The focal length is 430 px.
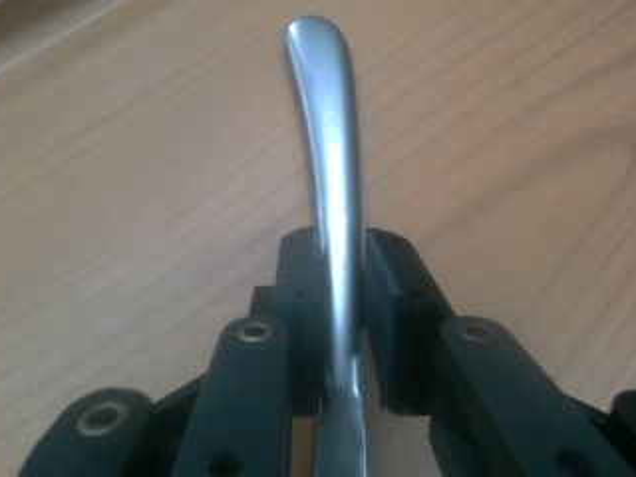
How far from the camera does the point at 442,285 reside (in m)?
0.120

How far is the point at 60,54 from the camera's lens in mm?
119

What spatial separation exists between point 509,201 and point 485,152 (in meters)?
0.017

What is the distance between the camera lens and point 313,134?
0.109 meters

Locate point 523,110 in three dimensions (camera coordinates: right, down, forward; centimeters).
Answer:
(6.5, -4.0, 13.8)

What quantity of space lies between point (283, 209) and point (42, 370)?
71 mm

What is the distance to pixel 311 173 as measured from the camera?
0.113 m

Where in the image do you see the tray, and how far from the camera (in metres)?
[76,199], 0.110 metres

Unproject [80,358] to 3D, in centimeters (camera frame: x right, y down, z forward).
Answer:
(-5.8, 2.9, 10.2)

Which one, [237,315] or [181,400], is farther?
[237,315]

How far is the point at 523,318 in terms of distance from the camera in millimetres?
121

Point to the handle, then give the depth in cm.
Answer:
[326, 128], 10.6 cm

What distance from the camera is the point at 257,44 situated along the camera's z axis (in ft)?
0.424

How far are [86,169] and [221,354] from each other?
7.7 centimetres

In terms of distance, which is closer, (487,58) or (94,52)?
(94,52)

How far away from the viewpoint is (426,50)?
13.8cm

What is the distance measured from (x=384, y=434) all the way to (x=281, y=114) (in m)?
0.088

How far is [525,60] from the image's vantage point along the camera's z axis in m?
0.143

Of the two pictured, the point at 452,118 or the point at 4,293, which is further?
the point at 452,118
